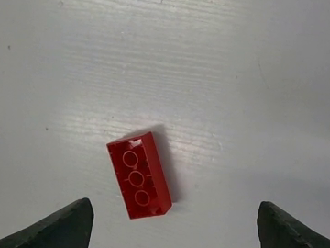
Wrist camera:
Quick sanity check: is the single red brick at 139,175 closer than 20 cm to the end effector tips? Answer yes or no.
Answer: yes
